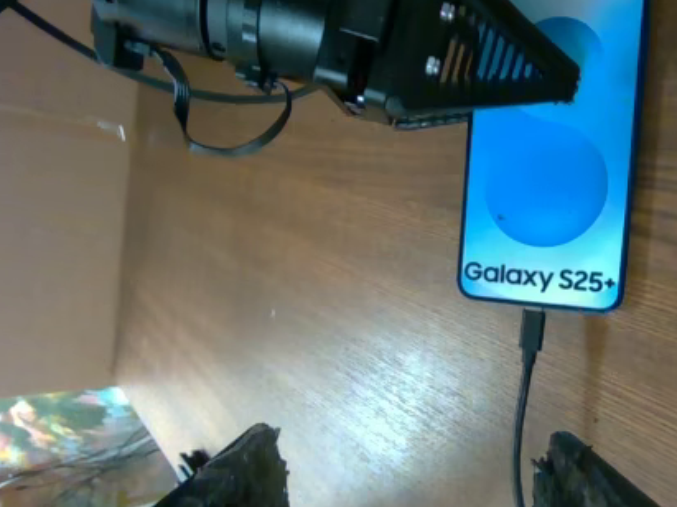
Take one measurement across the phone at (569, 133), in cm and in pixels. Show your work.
Actual size ≈ 7.2 cm
Opposite edges: (470, 125), (634, 139)
Size in the image = √((634 − 470)² + (139 − 125)²) = 165 px
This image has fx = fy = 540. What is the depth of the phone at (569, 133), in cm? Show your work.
Depth = focal length × actual size / size in the image = 540 × 7.2 / 165 = 23.6 cm
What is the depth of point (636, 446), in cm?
23.2
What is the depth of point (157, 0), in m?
0.21
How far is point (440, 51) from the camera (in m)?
0.21
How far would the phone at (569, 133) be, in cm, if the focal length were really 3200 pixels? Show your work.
Depth = focal length × actual size / size in the image = 3200 × 7.2 / 165 = 139.6 cm
